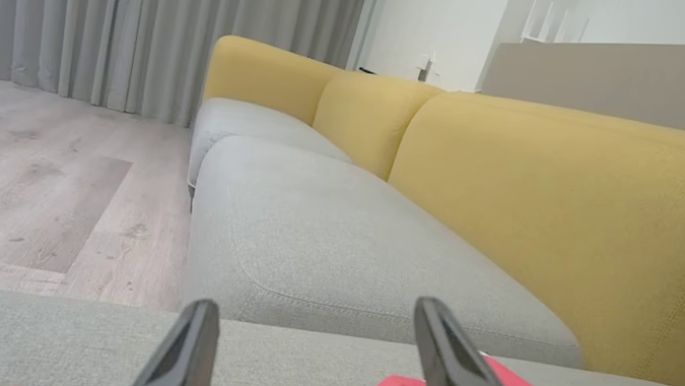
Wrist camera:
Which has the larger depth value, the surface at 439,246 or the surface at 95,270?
Of the surface at 439,246 and the surface at 95,270, the one with the larger depth is the surface at 95,270.

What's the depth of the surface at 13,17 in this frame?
Along the camera's viewing axis, the surface at 13,17 is 3.09 m out.

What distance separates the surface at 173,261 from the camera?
The surface at 173,261 sits 1.33 m from the camera.

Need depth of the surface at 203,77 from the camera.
The range from the camera to the surface at 203,77 is 3.46 m.

